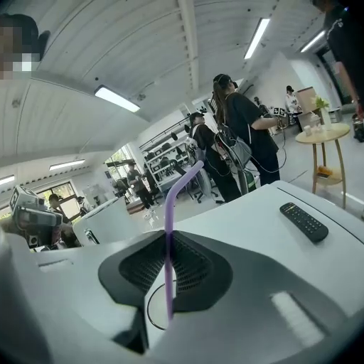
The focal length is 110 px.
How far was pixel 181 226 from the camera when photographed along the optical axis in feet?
1.518

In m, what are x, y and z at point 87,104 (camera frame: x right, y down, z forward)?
(-1.824, -1.537, 1.346)

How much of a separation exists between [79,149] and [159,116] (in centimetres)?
287.5

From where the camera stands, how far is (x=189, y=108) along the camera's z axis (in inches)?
122.15

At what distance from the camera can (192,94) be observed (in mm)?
2971

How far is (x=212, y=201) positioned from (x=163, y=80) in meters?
2.964

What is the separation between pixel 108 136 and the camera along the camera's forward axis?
3.028m

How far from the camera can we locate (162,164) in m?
3.489

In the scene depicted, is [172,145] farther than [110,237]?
Yes

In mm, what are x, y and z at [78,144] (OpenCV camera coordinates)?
(-3053, -1111, 2275)

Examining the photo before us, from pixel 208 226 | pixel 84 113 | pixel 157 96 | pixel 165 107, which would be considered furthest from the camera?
pixel 165 107

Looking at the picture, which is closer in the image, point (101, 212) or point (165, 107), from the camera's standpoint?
point (101, 212)

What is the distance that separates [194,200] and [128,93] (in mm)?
2911

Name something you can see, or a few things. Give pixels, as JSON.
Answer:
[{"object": "purple bendy straw", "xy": [169, 213]}]

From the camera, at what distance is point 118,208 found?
31.4 cm

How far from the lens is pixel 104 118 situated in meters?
2.076

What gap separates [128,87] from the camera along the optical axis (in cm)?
161.9

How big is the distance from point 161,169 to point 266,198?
131.02 inches
